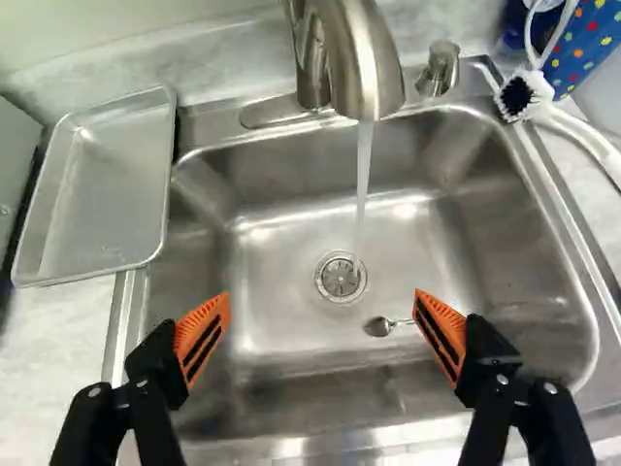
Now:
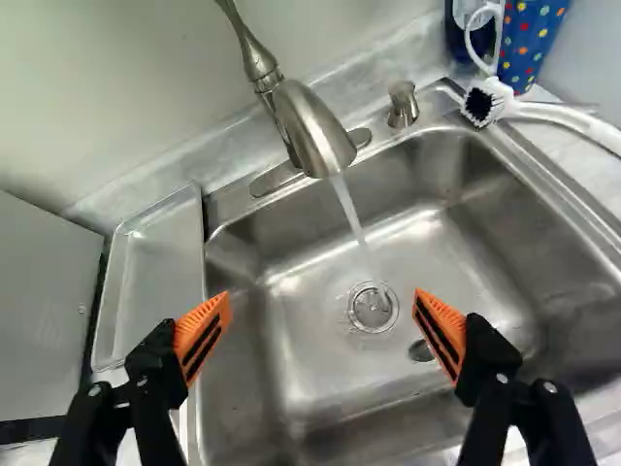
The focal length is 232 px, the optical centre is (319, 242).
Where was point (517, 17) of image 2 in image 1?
[589, 14]
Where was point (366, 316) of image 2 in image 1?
[332, 285]
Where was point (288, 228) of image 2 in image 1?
[274, 175]
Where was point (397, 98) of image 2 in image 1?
[436, 58]
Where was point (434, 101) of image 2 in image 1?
[468, 78]
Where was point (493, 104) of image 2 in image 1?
[531, 101]
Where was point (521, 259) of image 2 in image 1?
[494, 265]
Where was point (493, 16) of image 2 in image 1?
[563, 4]
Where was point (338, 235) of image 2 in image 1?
[324, 197]
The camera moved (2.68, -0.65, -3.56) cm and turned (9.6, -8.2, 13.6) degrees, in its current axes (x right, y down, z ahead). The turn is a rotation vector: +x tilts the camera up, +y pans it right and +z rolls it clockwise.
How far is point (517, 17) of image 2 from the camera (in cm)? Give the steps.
Same point in image 1: (589, 14)
Lens distortion: too large to triangulate
Estimated depth ≈ 28.7 cm
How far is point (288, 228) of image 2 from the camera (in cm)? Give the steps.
Same point in image 1: (274, 175)
Lens distortion: small
Corrected for the turn = (274, 175) rotated by (-9.6, 8.2, -13.6) degrees = (299, 224)
Parallax in x = 299 - 288 = 11 px
Pixels from centre = 299 - 319 = -20 px
Depth = (focal length * move right - pixels from centre * move ahead) / parallax = (232 * 2.68 - (-20) * (-3.56)) / 11 = (621.76 - 71.2) / 11 = 550.56 / 11 = 50.1 cm
